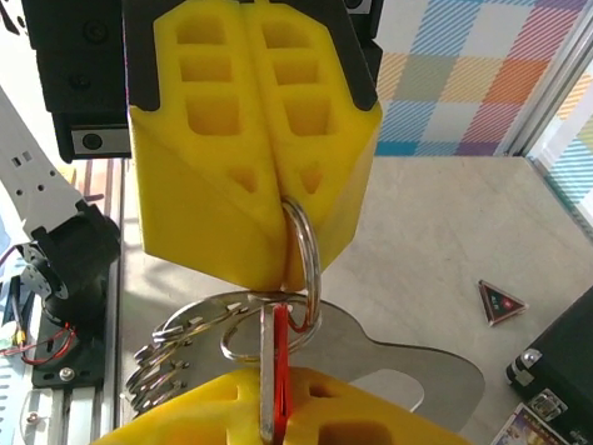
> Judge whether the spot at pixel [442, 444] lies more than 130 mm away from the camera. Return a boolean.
false
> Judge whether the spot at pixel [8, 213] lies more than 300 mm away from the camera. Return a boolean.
true
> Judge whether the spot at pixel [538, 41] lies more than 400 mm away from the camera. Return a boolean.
true
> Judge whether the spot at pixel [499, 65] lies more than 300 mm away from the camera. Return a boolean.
true
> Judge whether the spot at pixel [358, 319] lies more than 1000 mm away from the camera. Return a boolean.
false
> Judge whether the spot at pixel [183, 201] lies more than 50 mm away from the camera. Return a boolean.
true
